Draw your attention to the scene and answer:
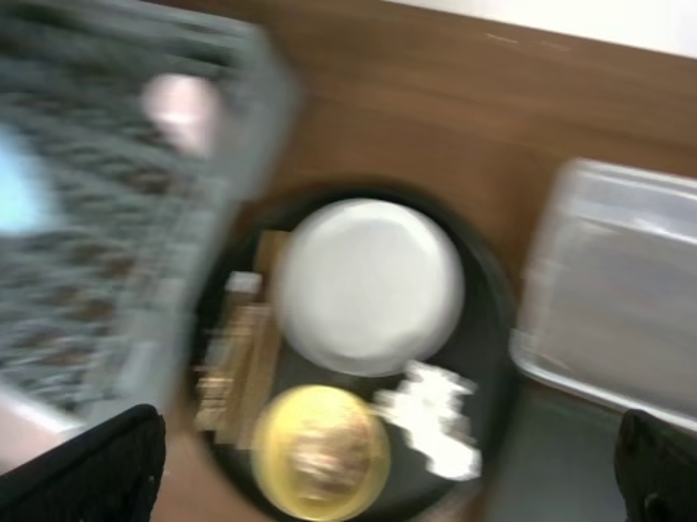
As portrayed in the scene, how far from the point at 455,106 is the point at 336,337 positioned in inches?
11.79

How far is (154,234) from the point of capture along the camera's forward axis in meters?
0.592

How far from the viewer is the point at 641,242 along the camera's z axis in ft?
1.466

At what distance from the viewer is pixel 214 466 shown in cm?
49.6

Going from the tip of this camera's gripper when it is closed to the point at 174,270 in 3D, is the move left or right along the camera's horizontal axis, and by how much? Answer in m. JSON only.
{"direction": "left", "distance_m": 0.189}

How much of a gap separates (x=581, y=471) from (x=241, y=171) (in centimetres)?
46.9

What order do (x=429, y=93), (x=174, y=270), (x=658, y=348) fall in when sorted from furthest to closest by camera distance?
1. (x=429, y=93)
2. (x=174, y=270)
3. (x=658, y=348)

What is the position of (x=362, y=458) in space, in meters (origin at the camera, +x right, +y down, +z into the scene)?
(0.014, 0.188, 0.447)

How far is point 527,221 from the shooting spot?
19.21 inches

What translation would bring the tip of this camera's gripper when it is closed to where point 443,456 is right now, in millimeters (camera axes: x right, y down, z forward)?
(78, 140, 319)

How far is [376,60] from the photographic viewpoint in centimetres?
58.7

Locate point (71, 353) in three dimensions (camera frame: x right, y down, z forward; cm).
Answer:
(-32.5, 10.9, 58.2)

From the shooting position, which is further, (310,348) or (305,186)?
(305,186)

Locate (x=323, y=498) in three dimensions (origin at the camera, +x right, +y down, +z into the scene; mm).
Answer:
(-23, 221, 442)

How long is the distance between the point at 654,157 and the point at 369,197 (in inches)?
12.02

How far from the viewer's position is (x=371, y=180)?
548 mm

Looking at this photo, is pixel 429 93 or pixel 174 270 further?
pixel 429 93

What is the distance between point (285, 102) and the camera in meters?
0.587

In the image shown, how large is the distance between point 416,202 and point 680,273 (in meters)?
0.270

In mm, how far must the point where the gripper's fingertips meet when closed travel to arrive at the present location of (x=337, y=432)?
395

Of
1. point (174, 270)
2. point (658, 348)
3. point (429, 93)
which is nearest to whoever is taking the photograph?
point (658, 348)

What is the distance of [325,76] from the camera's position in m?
0.601

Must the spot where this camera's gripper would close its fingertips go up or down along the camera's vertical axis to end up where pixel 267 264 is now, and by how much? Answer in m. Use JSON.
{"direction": "up", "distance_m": 0.030}

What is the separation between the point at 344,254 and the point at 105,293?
30.2cm

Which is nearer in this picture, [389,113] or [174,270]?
[174,270]

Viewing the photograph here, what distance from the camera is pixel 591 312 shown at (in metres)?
0.445

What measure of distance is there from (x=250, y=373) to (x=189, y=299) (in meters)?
0.108
